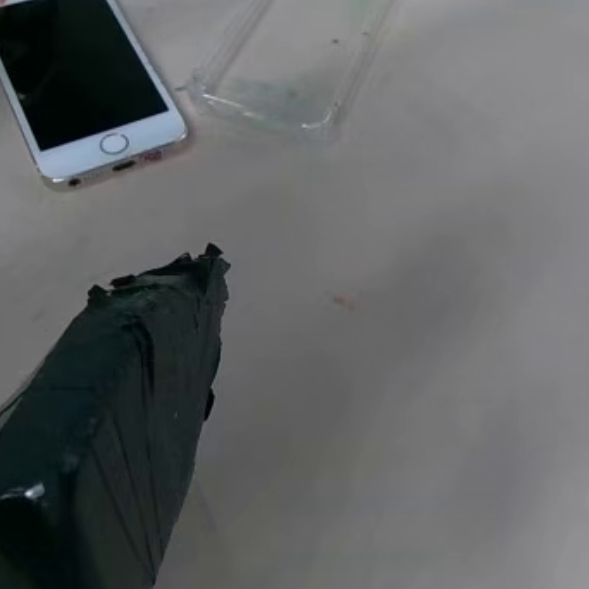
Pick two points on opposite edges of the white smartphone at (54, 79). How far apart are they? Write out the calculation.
Actual size ≈ 5.7 cm
Edges: (9, 99), (139, 43)
Size in the image = √((139 − 9)² + (99 − 43)²) = 142 px
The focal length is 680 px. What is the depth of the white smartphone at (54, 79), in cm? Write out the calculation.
Distance = focal length × actual size / size in the image = 680 × 5.7 / 142 = 27.3 cm
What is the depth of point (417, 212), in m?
0.254
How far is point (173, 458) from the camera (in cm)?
8.0
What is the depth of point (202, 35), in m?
0.300
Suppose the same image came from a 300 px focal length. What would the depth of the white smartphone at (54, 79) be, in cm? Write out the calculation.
Distance = focal length × actual size / size in the image = 300 × 5.7 / 142 = 12.0 cm
